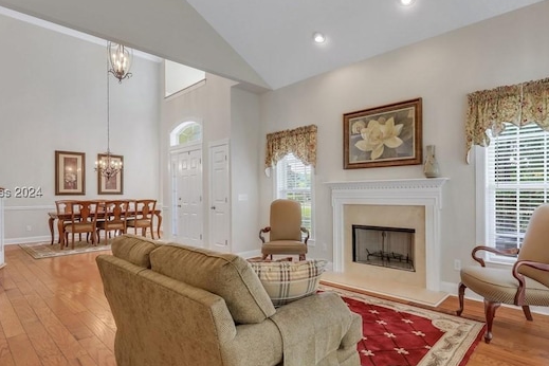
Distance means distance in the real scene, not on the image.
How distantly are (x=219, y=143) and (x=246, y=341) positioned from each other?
5.13 metres

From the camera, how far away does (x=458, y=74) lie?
3.47 metres

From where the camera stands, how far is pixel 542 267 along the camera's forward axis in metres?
2.23

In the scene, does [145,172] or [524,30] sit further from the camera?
[145,172]

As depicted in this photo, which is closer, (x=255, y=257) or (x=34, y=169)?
(x=255, y=257)

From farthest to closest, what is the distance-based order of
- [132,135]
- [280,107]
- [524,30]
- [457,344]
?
[132,135] > [280,107] > [524,30] > [457,344]

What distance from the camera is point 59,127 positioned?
8.07 meters

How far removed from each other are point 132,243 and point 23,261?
5.01 m

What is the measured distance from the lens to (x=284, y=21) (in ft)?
13.9

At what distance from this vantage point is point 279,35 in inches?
176

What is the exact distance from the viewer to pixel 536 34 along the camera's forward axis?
2958mm

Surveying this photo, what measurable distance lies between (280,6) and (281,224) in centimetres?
305

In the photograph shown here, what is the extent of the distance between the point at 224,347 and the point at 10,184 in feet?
28.1

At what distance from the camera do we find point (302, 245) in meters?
4.43

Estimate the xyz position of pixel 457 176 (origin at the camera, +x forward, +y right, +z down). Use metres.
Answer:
(3.42, 2.15, -0.08)

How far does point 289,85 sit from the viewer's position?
5.40 metres

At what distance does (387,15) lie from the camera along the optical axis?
3680mm

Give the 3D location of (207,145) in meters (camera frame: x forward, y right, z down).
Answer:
(6.45, -1.34, -0.76)

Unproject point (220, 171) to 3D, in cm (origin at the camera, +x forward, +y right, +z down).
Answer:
(605, -102, -20)

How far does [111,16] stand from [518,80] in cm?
448

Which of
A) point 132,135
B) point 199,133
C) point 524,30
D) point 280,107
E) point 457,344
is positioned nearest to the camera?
point 457,344

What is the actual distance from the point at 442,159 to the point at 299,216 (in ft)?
7.30
